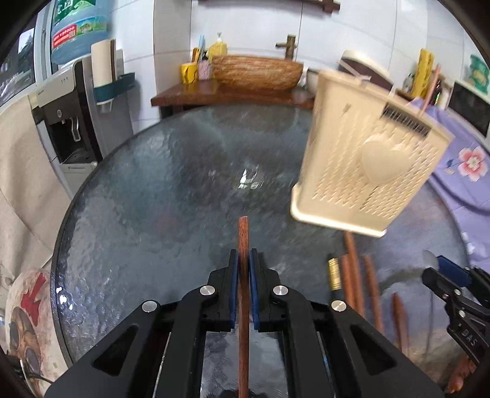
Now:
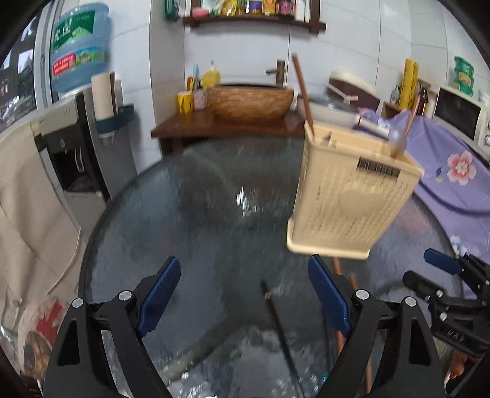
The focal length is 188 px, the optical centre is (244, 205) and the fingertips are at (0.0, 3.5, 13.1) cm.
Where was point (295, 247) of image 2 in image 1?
[302, 215]
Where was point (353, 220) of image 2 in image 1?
[373, 187]
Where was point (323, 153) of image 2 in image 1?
[343, 90]
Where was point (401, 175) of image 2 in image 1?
[430, 136]
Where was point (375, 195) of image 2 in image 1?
[401, 154]
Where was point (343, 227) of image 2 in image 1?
[361, 194]
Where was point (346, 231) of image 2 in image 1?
[364, 200]
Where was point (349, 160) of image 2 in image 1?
[374, 104]
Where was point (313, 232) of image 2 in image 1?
[325, 197]
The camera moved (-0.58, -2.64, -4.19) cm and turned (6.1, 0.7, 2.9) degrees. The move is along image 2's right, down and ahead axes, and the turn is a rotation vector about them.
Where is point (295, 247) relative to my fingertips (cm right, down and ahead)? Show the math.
In image 1: (302, 215)
Lens distortion: small
With the camera's turn undone = (302, 215) rotated by (-6.1, -0.7, -2.9) degrees = (301, 232)
Parallax in y = 232 - 247 = -15 px
Pixels from centre = 232 - 205 = 27 px
Depth = (focal length × move down - pixels from centre × move ahead) / parallax = (188 × (-2.64) - 27 × (-4.19)) / (-15) = (-496.32 - (-113.13)) / (-15) = -383.19 / (-15) = 25.5 cm
Right of the camera ≈ 7.2 cm
Down from the camera ≈ 5.8 cm
Offset = (right, down, depth) - fingertips = (7.2, 5.8, 25.5) - (0.0, 3.5, 13.1) = (7.2, 2.3, 12.4) cm
If I closed now, would that point be between the fingertips? no
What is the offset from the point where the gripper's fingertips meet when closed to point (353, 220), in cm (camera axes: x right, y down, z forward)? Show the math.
In image 1: (373, 187)
Lens distortion: too large to triangulate
Depth by eye ≈ 19.4 cm
Right of the camera ≈ 12.8 cm
Down from the camera ≈ 1.7 cm
Offset = (right, down, depth) - fingertips = (12.8, 1.7, 19.4) - (0.0, 3.5, 13.1) = (12.8, -1.8, 6.3) cm
If I closed now, would that point be between the fingertips? no
